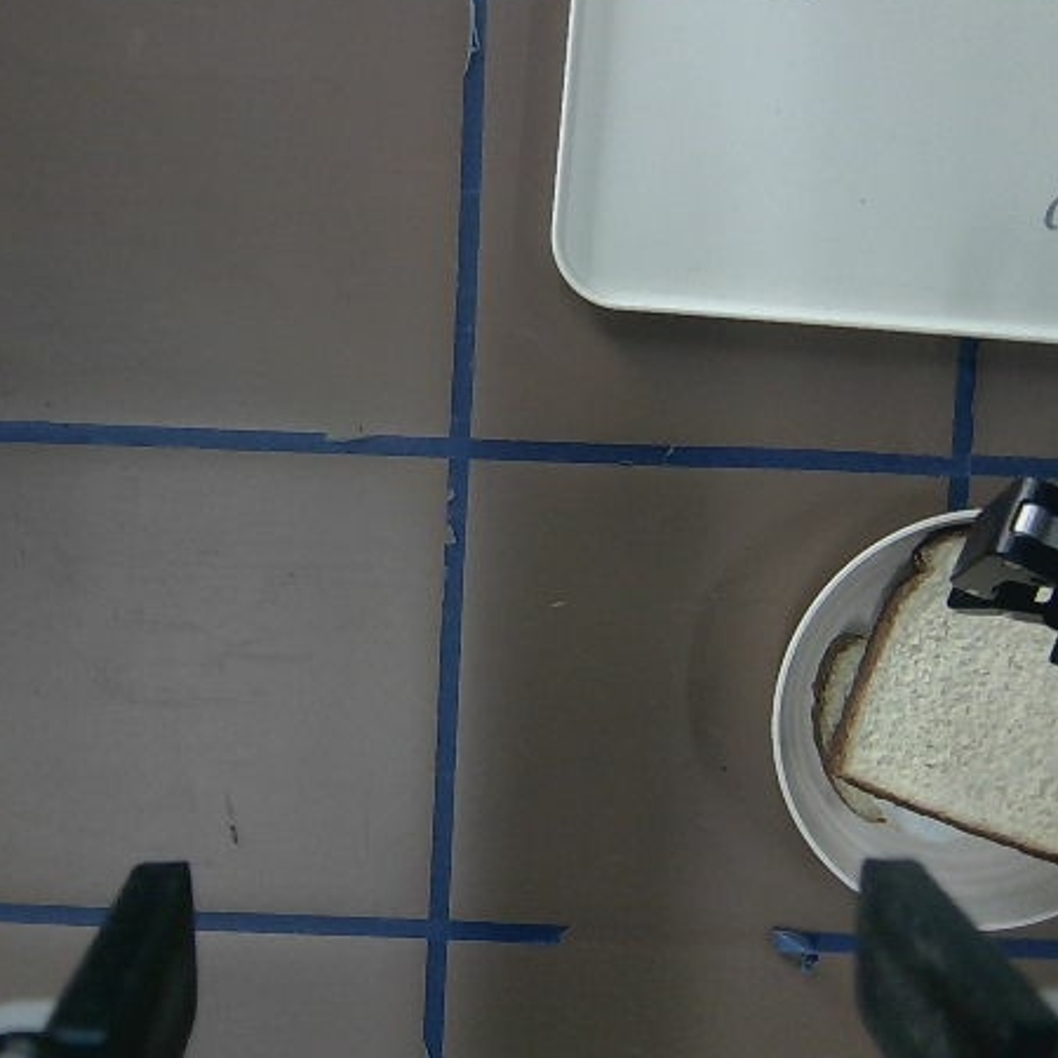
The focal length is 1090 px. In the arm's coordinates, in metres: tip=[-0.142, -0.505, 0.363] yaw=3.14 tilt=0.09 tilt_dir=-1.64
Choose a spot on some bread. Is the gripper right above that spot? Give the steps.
Bread: pixel (967, 730)
Where the gripper would land: (460, 598)
Offset right in the image: about 0.225 m
Offset up in the image: about -0.060 m
Image right, in the arm's axes = (cos(yaw), sin(yaw)) = (cos(3.14), sin(3.14)) = (-1.000, 0.002)
Image up, in the arm's axes = (-sin(yaw), cos(yaw)) = (-0.002, -1.000)
Move = offset right * image right + offset up * image up = 0.225 * (-1.000, 0.002) + (-0.060) * (-0.002, -1.000) = (-0.225, 0.060) m
New position = tip + move = (-0.142, -0.505) + (-0.225, 0.060) = (-0.367, -0.445) m
Length of the move = sqrt((-0.225)^2 + 0.060^2) = 0.233 m
Lined up (within 0.02 m)? 0.233 >= 0.02, so no
